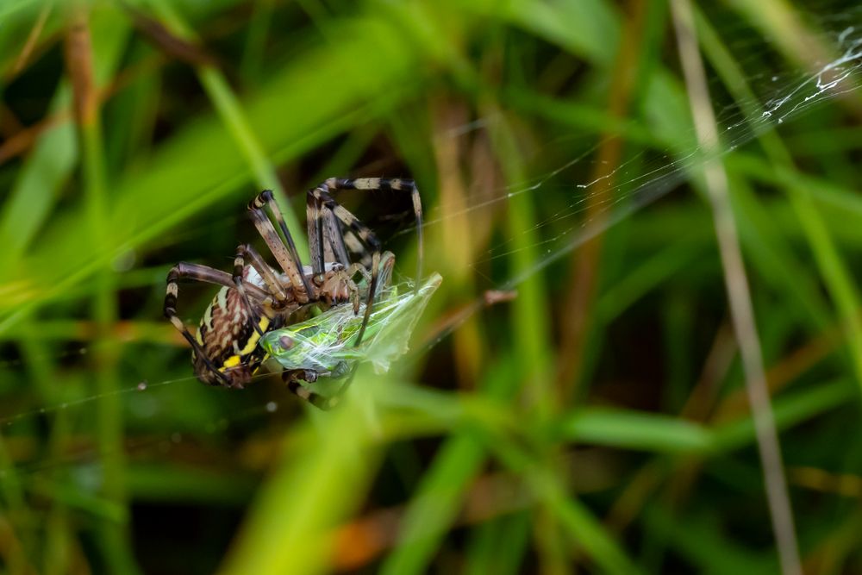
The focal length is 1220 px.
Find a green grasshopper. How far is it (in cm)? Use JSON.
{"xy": [343, 330], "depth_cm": 10.6}
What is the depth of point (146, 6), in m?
0.134
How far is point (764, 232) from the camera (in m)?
0.149
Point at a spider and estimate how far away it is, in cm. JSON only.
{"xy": [286, 284], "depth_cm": 11.5}
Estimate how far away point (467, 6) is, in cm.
14.1
